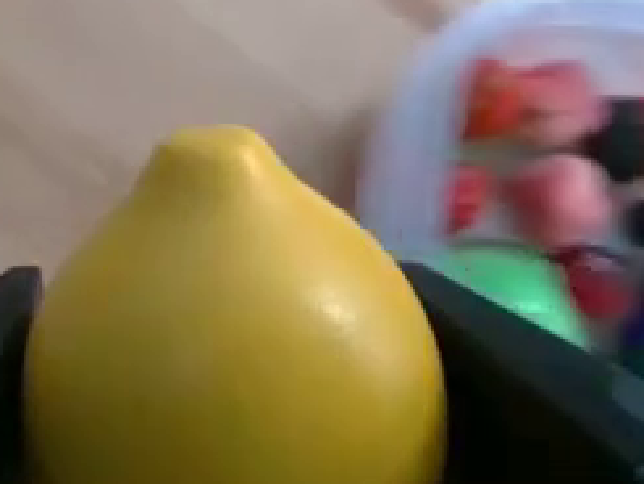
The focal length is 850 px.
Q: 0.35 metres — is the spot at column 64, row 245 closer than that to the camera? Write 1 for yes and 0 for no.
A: 1
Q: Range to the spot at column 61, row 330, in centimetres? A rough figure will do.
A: About 8 centimetres.
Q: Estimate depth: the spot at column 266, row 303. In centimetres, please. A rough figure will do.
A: It's 8 centimetres away.
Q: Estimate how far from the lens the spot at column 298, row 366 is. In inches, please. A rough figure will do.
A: Looks like 3 inches.
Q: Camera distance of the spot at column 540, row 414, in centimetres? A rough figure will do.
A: Somewhere near 8 centimetres.
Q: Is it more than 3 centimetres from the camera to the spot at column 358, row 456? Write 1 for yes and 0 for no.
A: 1
